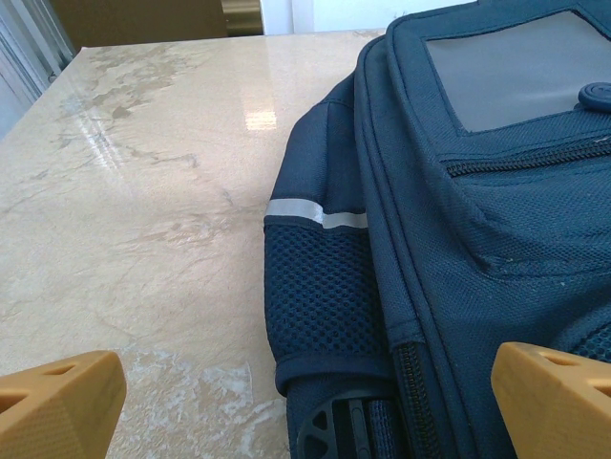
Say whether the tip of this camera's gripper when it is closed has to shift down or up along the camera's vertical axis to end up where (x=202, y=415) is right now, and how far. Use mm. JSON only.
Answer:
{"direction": "down", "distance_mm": 45}

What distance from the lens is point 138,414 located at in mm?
157

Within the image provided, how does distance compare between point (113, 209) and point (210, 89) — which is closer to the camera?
point (113, 209)

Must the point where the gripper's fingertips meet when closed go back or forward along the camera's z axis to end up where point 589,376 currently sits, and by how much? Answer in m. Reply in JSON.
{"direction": "back", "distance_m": 0.022}

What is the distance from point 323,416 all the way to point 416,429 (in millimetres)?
31

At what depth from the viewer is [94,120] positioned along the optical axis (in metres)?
0.306

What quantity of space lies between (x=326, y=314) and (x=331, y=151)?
9.9cm

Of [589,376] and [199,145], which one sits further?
[199,145]

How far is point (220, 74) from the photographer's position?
342mm

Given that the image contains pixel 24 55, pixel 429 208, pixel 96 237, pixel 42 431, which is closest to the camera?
pixel 42 431

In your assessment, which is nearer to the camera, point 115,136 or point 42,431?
point 42,431

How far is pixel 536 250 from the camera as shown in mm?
107

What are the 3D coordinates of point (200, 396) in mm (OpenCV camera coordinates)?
(-44, 73, 160)

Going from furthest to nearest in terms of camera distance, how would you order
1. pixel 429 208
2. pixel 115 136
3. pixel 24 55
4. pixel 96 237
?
pixel 24 55, pixel 115 136, pixel 96 237, pixel 429 208

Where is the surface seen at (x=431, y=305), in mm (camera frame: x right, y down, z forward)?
(41, 25, 116)

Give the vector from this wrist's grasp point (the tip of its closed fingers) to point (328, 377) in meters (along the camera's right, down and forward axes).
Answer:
(0.009, 0.019, 0.039)

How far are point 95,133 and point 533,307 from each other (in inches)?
12.34

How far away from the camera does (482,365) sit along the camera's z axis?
10.2cm

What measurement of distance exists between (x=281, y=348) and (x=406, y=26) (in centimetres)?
18.1

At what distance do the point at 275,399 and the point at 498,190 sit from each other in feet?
0.393

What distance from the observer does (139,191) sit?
246 mm

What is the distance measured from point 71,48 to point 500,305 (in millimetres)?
497

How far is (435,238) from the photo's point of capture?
0.415 feet

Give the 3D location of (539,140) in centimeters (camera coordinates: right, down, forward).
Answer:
(8.5, -3.1, 13.1)

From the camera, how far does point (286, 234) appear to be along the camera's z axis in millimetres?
170

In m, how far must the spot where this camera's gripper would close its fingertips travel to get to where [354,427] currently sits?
0.043

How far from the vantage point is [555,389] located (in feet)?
0.235
